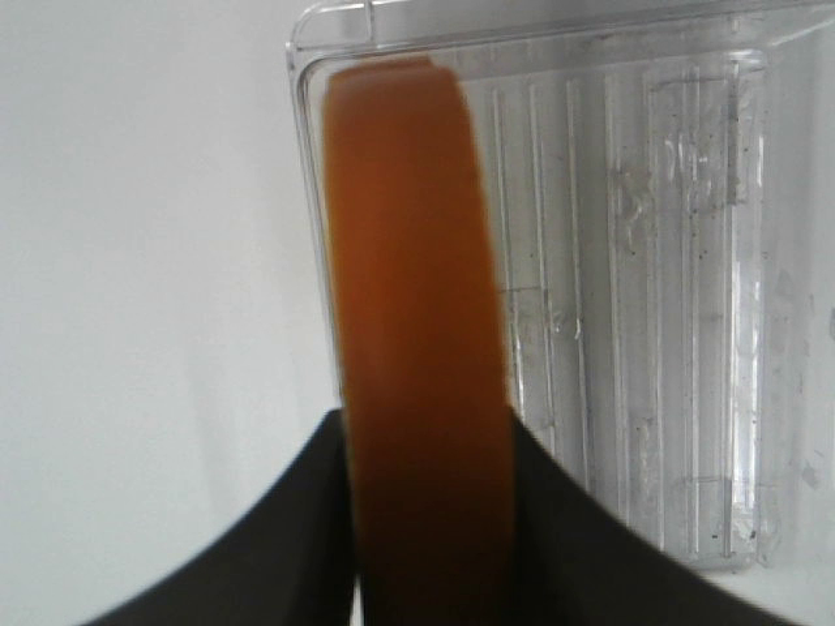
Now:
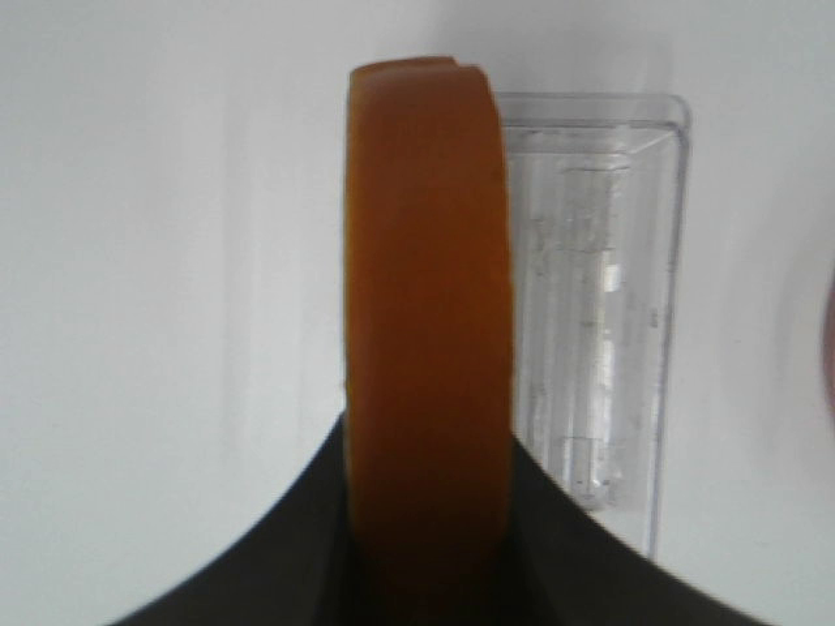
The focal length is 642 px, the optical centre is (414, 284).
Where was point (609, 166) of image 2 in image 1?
[732, 69]
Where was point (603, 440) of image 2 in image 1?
[745, 479]
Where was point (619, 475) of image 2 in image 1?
[771, 524]
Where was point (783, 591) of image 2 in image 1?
out of view
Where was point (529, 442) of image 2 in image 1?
[632, 486]
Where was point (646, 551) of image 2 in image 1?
[814, 617]
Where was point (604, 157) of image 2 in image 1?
[721, 56]
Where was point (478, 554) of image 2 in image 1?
on the gripper
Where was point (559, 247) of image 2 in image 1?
[657, 208]
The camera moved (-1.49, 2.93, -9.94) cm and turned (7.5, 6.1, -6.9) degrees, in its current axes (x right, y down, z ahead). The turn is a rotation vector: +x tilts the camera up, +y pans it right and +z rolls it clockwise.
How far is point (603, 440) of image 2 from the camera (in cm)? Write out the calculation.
Match in image 1: (745, 479)
Lens distortion: small
Corrected for the turn = (745, 479) rotated by (-7.5, -6.1, 6.9) degrees = (647, 599)
Disparity in y = 599 − 440 = 159 px
Pixels from centre = 599 − 284 = 315 px
Depth = (focal length × move down − pixels from centre × move ahead) ÷ disparity = (642 × 2.93 − 315 × (-9.94)) ÷ 159 = (1881.06 − (-3131.1)) ÷ 159 = 5012.16 ÷ 159 = 31.5 cm
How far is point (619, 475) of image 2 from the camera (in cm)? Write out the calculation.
Match in image 1: (771, 524)
Lens distortion: small
Corrected for the turn = (771, 524) rotated by (-7.5, -6.1, 6.9) degrees = (669, 649)
Disparity in y = 649 − 475 = 174 px
Pixels from centre = 649 − 284 = 365 px
Depth = (focal length × move down − pixels from centre × move ahead) ÷ disparity = (642 × 2.93 − 365 × (-9.94)) ÷ 174 = (1881.06 − (-3628.1)) ÷ 174 = 5509.16 ÷ 174 = 31.7 cm
